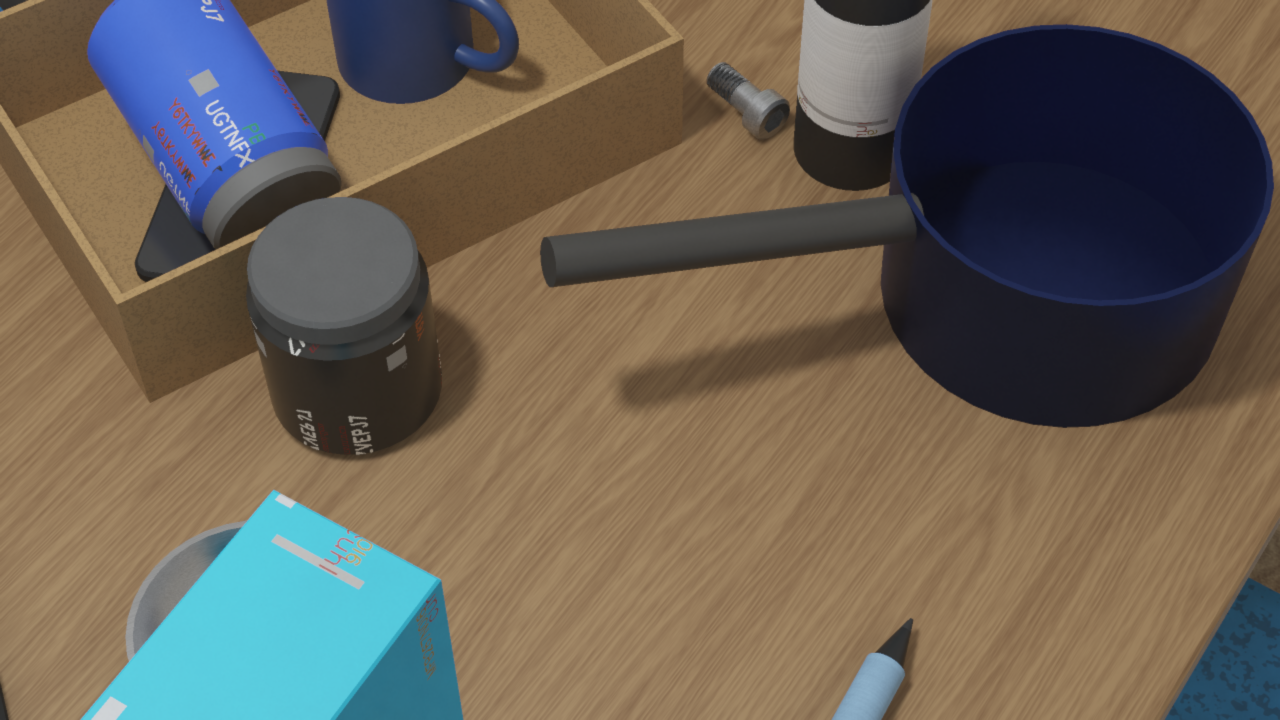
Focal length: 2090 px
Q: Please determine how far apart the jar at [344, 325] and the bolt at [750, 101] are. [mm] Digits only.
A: 284
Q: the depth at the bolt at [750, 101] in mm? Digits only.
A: 1066
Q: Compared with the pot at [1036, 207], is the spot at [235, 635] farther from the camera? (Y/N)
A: N
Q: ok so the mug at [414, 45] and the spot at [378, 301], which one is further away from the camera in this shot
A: mug at [414, 45]
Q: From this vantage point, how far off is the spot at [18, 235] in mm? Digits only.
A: 1040
